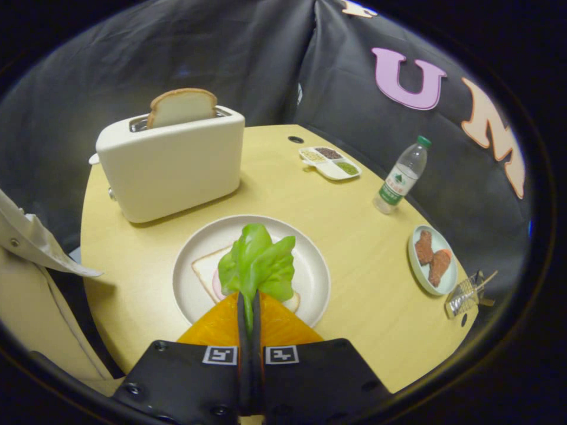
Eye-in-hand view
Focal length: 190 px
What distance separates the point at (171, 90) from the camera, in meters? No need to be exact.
0.49 meters
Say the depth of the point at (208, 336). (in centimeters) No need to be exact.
7 centimeters
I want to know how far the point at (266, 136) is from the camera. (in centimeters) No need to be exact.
59 centimeters
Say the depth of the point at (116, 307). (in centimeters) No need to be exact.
15 centimeters
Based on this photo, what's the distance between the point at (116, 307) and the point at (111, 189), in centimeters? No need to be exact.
19 centimeters
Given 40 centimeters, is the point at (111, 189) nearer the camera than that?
yep
